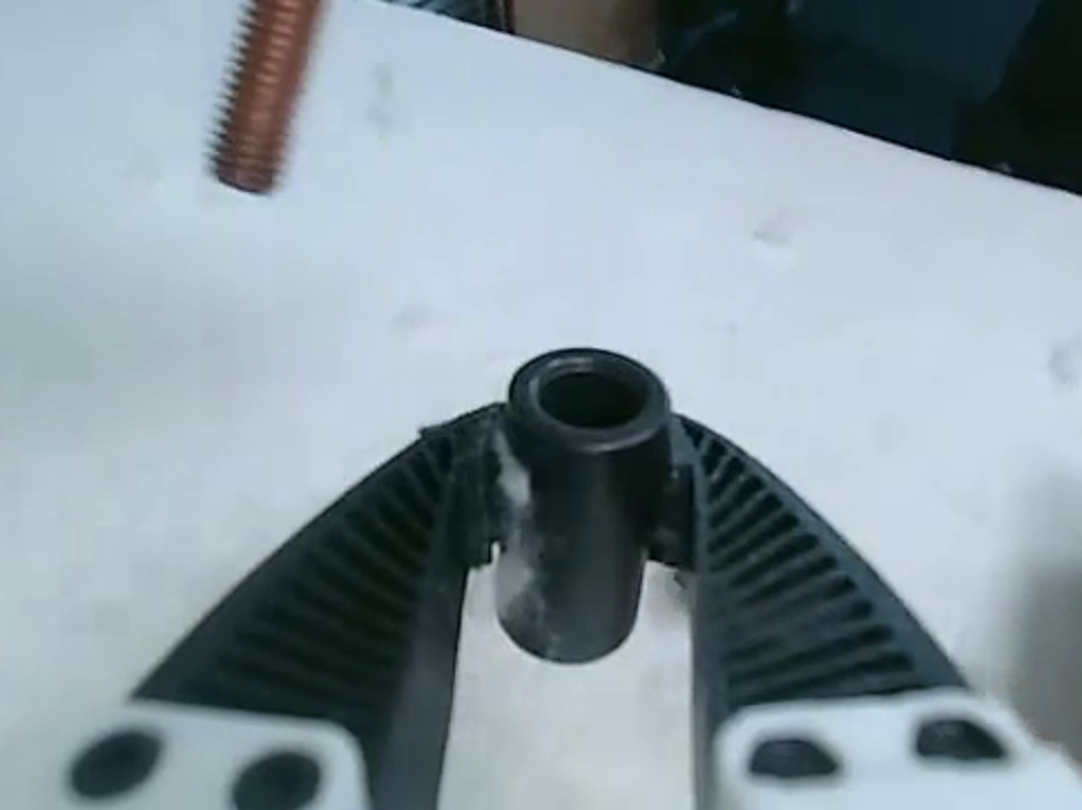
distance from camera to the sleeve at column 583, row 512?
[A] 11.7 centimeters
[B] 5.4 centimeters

[A]

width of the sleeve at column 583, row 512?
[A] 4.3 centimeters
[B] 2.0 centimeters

[B]

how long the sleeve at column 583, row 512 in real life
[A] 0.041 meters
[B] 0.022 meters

[A]

